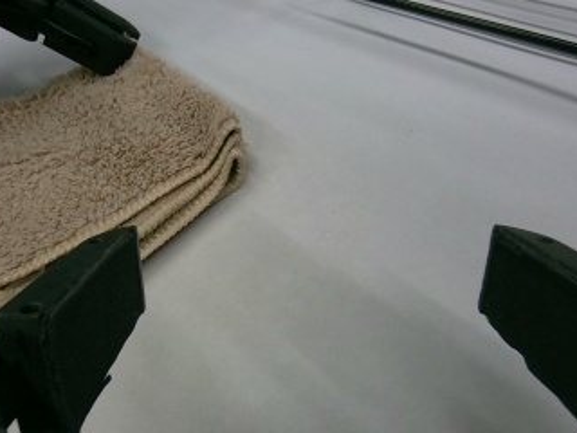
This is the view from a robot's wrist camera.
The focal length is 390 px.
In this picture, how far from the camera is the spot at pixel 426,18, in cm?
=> 21 cm
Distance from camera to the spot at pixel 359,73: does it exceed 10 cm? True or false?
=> true
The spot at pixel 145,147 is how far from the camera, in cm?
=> 17 cm
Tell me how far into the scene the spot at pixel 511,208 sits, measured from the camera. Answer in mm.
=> 143 mm
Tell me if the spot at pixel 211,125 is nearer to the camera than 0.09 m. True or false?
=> false
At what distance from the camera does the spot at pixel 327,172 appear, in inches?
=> 7 in
